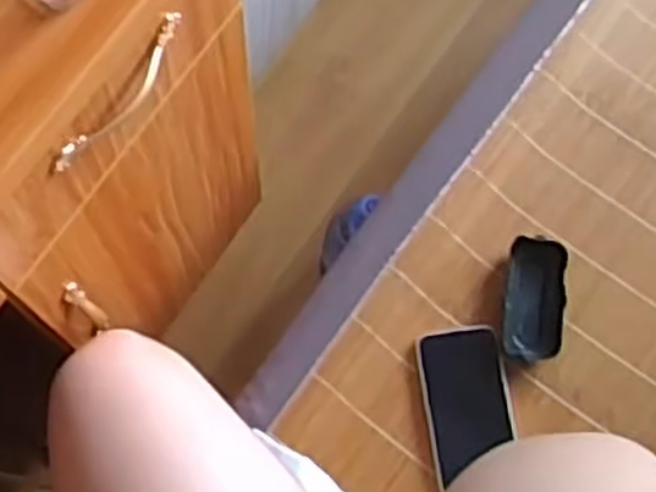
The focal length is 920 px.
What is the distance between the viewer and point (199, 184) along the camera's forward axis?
35.24 inches

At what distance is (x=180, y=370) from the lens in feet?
2.356

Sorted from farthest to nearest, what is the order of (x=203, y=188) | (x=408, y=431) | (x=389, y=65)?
(x=389, y=65) → (x=203, y=188) → (x=408, y=431)

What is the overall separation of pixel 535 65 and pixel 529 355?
28.4cm

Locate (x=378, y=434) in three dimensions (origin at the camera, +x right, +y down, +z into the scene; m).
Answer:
(0.043, 0.164, 0.797)

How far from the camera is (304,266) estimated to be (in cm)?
122.8

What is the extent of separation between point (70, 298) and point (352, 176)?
0.616m

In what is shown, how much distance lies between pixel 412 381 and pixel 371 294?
84mm

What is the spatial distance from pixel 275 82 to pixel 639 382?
712 mm

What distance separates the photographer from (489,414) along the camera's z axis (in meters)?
0.788

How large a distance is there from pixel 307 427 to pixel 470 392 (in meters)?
0.144

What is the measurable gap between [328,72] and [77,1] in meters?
0.808

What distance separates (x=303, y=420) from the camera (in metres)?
0.791

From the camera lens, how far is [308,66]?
4.327 ft

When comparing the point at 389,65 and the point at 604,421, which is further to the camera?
the point at 389,65

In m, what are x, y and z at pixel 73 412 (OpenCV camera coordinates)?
(-0.190, 0.124, 0.678)

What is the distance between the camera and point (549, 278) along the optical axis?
32.32 inches

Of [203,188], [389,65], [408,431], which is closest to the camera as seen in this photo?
[408,431]

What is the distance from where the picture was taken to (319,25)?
52.77 inches

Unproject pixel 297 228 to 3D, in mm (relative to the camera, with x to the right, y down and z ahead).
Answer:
(-43, -23, 1271)

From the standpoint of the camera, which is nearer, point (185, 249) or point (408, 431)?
point (408, 431)

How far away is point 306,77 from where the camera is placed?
1.319m
